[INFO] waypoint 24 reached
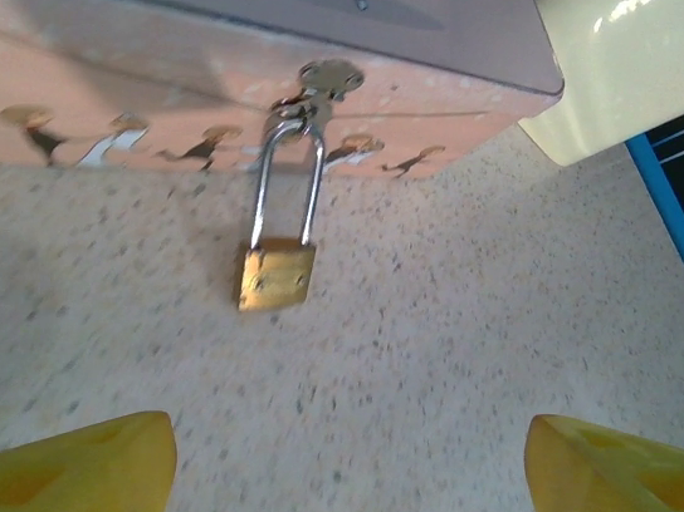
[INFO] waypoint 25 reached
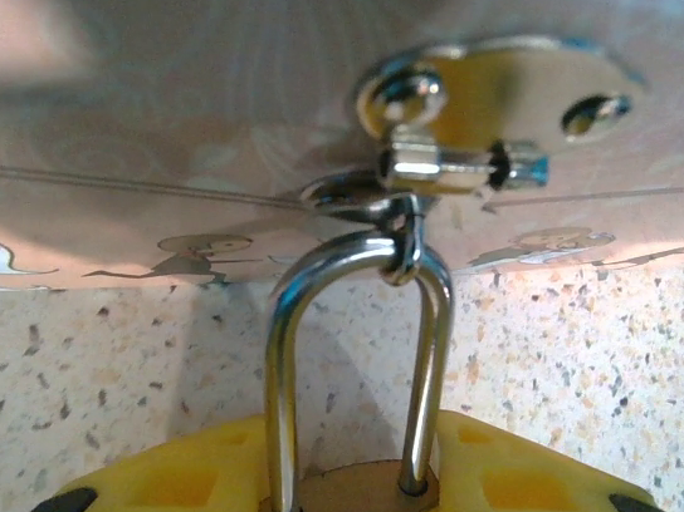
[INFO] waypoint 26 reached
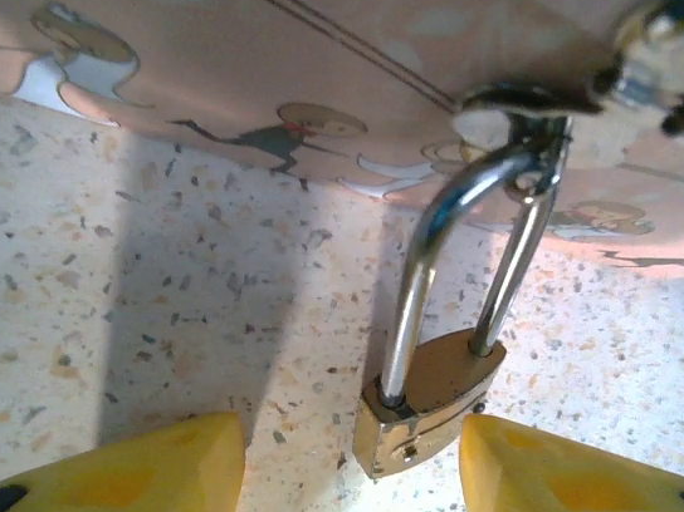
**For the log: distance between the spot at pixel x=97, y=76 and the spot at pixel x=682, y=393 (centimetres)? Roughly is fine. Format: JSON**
{"answer_cm": 18}

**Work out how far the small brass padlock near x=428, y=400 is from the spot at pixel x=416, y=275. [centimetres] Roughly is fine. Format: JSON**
{"answer_cm": 3}

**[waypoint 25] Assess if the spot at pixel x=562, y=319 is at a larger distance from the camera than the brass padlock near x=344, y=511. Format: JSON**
{"answer": true}

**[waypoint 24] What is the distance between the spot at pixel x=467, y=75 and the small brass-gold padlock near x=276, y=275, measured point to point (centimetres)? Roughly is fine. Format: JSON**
{"answer_cm": 10}

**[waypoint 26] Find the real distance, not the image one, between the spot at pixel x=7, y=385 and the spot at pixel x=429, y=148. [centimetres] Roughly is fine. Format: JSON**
{"answer_cm": 8}

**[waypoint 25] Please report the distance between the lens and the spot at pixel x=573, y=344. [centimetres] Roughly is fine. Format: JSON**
{"answer_cm": 12}

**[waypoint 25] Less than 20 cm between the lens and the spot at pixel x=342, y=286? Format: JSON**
{"answer": true}

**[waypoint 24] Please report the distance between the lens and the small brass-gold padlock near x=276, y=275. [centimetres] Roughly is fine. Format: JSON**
{"answer_cm": 19}

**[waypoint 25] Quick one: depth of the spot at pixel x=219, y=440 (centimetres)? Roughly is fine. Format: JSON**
{"answer_cm": 8}

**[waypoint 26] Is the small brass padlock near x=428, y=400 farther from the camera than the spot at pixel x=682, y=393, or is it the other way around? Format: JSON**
{"answer": "spot at pixel x=682, y=393"}

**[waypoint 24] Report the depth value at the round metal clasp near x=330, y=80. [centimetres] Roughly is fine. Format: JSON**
{"answer_cm": 15}

